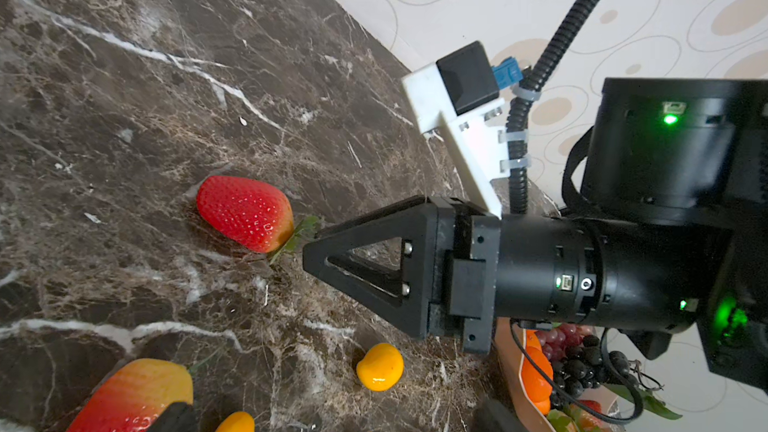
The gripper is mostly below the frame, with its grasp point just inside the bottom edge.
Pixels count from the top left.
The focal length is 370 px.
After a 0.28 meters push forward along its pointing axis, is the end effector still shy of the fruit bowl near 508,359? no
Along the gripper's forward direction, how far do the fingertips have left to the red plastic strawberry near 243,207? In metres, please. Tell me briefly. Around 0.135 meters forward.
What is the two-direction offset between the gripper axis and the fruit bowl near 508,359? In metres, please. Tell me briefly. Move 0.164 meters right and 0.177 meters down.
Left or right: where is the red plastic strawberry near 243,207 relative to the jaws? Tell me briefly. left
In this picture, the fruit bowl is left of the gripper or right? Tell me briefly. I'd say right.
